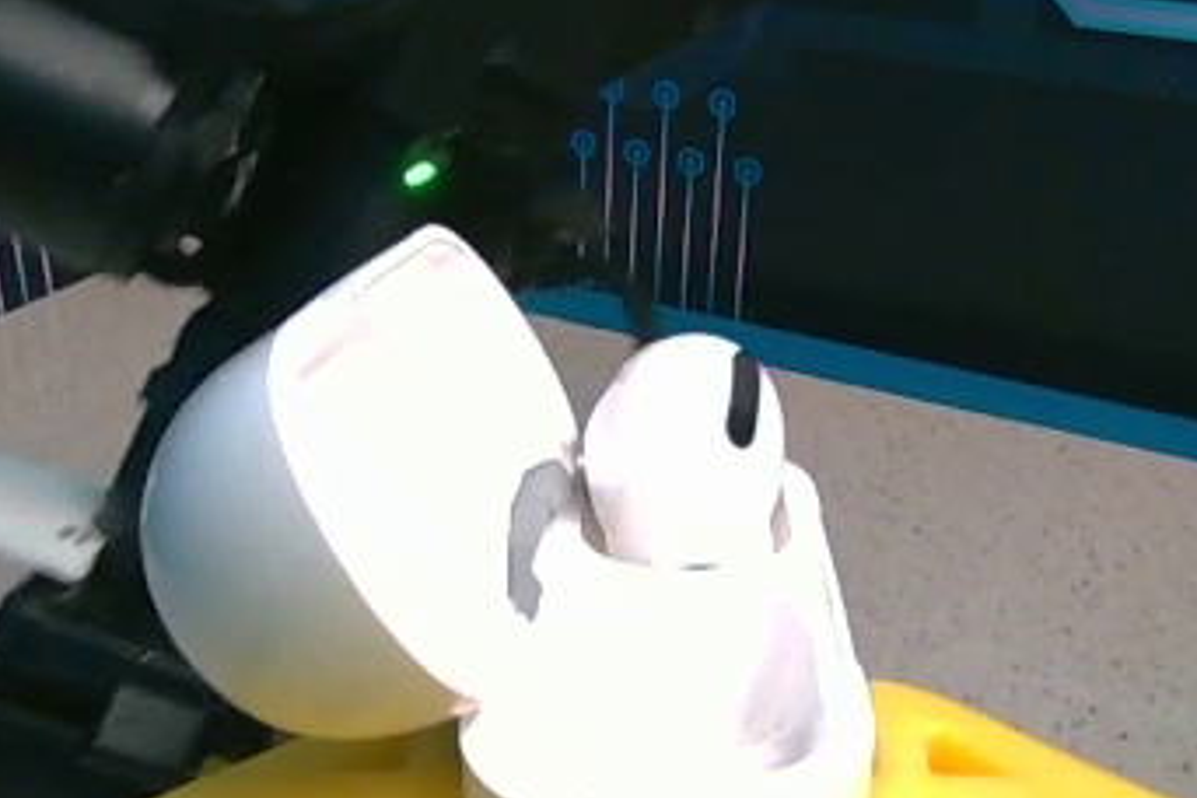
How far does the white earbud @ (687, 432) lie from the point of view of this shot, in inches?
3.8 in
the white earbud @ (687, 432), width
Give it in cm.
1.4 cm
